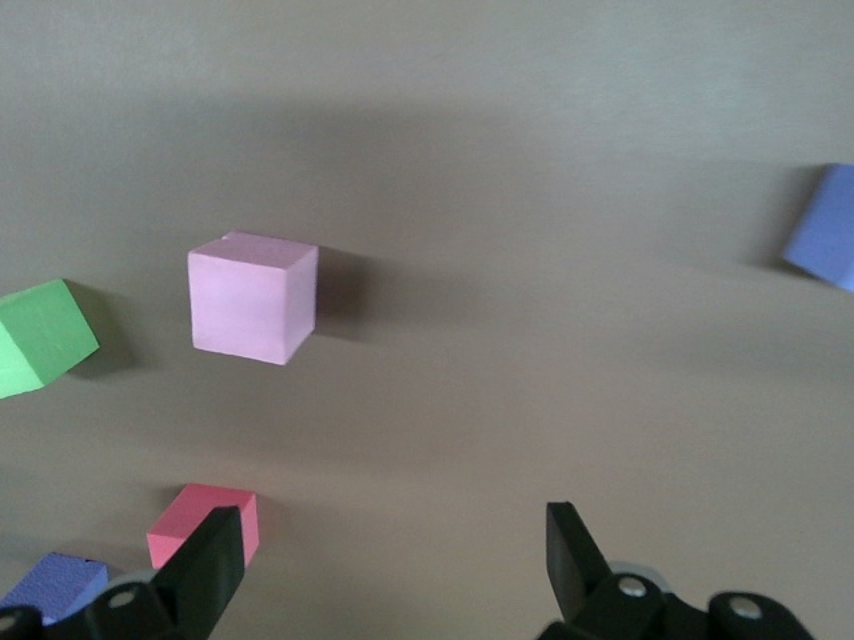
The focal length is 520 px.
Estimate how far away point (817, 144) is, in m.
0.292
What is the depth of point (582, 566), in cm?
11.5
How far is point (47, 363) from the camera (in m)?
0.353
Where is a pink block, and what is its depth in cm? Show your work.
Location: (254, 283)
Opposite edges: (190, 294), (315, 301)
Size in pixels = sqrt((315 - 190)^2 + (301 - 294)^2) = 125 px
Actual size ≈ 7.9 cm
Distance = focal length * actual size / size in pixels = 520 * 7.9 / 125 = 32.9 cm
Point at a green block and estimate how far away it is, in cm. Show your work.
Location: (46, 334)
Opposite edges: (22, 291), (52, 380)
Size in pixels = sqrt((52 - 22)^2 + (380 - 291)^2) = 94 px
Actual size ≈ 6.3 cm
Distance = focal length * actual size / size in pixels = 520 * 6.3 / 94 = 34.9 cm
